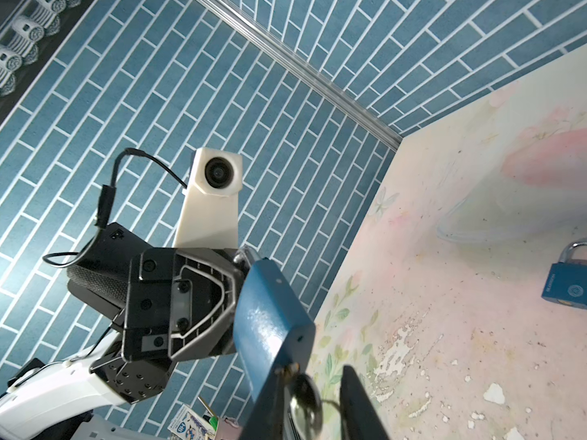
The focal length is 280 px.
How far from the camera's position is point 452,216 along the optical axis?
17.43 inches

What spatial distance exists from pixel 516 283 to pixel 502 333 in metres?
0.055

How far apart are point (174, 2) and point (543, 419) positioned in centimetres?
98.0

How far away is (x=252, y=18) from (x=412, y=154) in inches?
20.86

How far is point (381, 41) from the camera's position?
57.4 cm

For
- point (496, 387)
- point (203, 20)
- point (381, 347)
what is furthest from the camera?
point (203, 20)

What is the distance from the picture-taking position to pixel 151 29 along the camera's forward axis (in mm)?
707

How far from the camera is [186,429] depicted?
0.601 m

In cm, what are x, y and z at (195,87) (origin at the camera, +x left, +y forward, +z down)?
(24.8, 72.5, -31.6)

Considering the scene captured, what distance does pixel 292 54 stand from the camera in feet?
2.483

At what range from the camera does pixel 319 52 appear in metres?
0.702

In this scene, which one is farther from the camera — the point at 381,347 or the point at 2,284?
the point at 2,284

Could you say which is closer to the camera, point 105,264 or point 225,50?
point 105,264

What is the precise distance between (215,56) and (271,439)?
83.1 cm

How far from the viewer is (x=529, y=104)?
0.411 metres

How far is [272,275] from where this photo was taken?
0.113 meters

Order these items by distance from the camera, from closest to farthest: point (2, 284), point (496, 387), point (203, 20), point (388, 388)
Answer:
1. point (496, 387)
2. point (388, 388)
3. point (2, 284)
4. point (203, 20)

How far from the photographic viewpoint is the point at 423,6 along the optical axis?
0.467 metres

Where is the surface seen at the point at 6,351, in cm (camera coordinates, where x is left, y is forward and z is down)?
(62.2, 63.2, 26.7)

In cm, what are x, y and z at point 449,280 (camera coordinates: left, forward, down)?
(-22.3, 38.4, 8.1)

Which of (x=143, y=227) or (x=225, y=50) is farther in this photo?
(x=225, y=50)

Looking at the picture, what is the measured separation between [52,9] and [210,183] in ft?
2.640

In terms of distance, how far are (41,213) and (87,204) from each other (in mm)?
90
